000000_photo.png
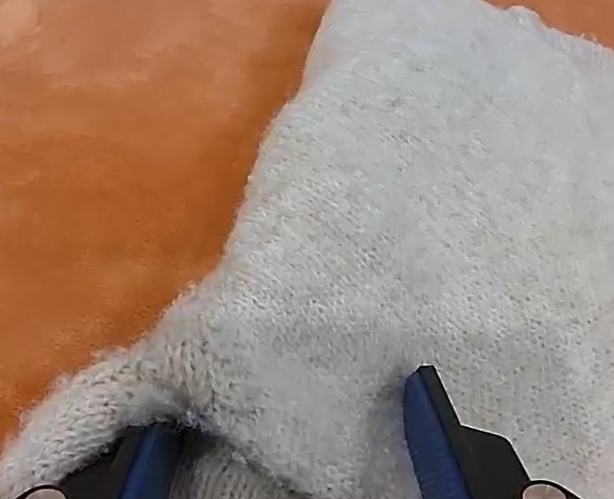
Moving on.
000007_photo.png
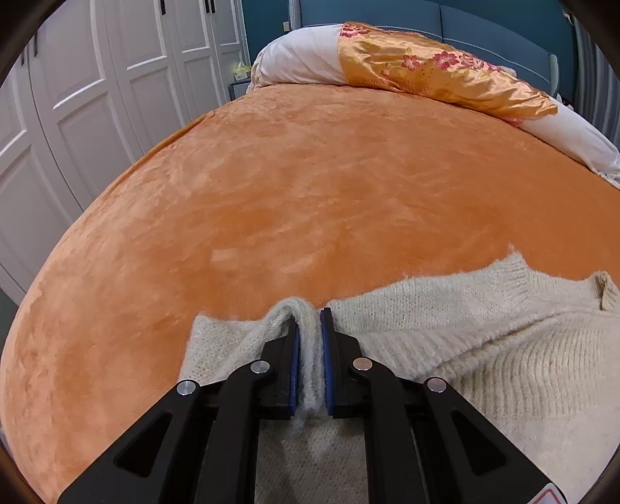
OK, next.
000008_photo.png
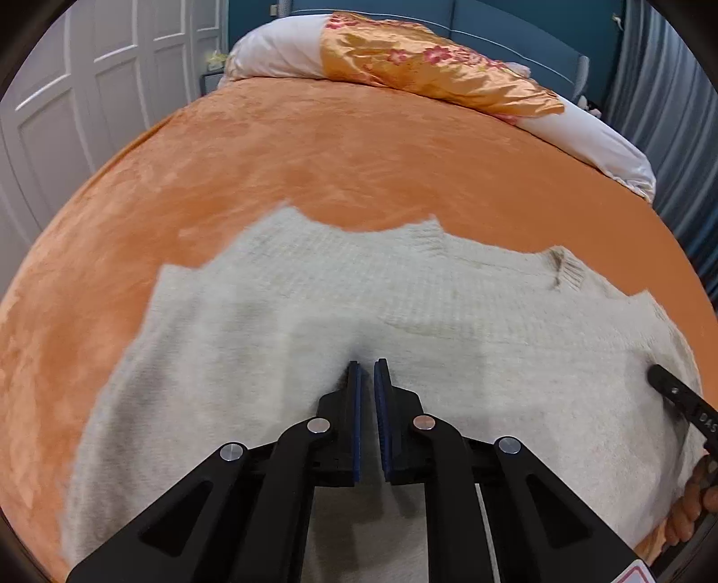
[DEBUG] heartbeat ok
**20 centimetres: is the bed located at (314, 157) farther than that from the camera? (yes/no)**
yes

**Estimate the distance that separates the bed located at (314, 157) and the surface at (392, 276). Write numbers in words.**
twenty-one centimetres

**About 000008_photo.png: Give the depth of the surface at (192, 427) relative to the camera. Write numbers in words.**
nine centimetres

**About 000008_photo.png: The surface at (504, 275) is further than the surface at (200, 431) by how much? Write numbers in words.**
ten centimetres

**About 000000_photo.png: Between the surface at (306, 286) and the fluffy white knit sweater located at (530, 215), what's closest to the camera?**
the surface at (306, 286)

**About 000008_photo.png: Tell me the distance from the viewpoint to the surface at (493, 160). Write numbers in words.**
thirty-six centimetres

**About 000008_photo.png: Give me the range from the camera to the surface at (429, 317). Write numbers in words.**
fifteen centimetres

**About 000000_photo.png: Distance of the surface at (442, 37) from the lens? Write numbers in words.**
seventeen centimetres

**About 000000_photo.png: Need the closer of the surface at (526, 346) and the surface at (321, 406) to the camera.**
the surface at (321, 406)

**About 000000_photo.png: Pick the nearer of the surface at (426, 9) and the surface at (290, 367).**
the surface at (290, 367)

